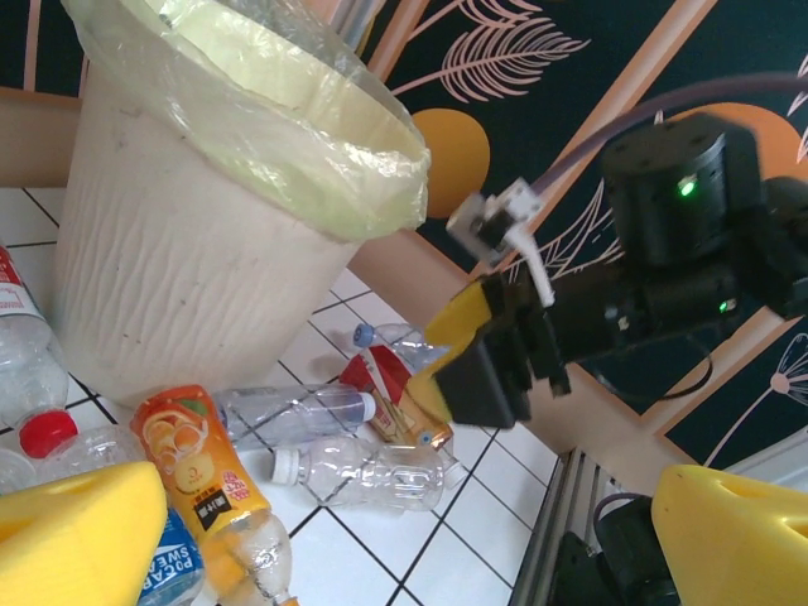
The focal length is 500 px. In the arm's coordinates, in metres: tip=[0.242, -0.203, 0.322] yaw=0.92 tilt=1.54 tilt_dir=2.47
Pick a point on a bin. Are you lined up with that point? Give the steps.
Bin: at (243, 154)
Where the gripper would land if lowered straight down: below the image
Offset right in the image ≈ -0.090 m
Offset up in the image ≈ 0.241 m
Image right, in the arm's axes = (cos(yaw), sin(yaw)) = (cos(0.92), sin(0.92)) = (0.606, 0.796)
Image up, in the arm's axes = (-sin(yaw), cos(yaw)) = (-0.796, 0.606)
Move = offset right × image right + offset up × image up = -0.090 × (0.606, 0.796) + 0.241 × (-0.796, 0.606) = (-0.246, 0.074) m
New position = tip + move = (0.242, -0.203) + (-0.246, 0.074) = (-0.004, -0.129) m
Distance to move = √((-0.246)² + 0.074²) = 0.257 m
Lined up (within 0.02 m)? 0.257 ≥ 0.02, so no
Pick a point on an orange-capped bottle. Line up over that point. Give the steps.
Orange-capped bottle: at (243, 542)
Where the gripper would land if lowered straight down: below the image
Offset right in the image ≈ 0.024 m
Offset up in the image ≈ 0.160 m
Image right, in the arm's axes = (cos(yaw), sin(yaw)) = (cos(0.92), sin(0.92)) = (0.606, 0.796)
Image up, in the arm's axes = (-sin(yaw), cos(yaw)) = (-0.796, 0.606)
Move = offset right × image right + offset up × image up = 0.024 × (0.606, 0.796) + 0.160 × (-0.796, 0.606) = (-0.113, 0.116) m
New position = tip + move = (0.242, -0.203) + (-0.113, 0.116) = (0.129, -0.087) m
Distance to move = √((-0.113)² + 0.116²) = 0.162 m
Lined up before moving (within 0.02 m)? 0.162 ≥ 0.02, so no
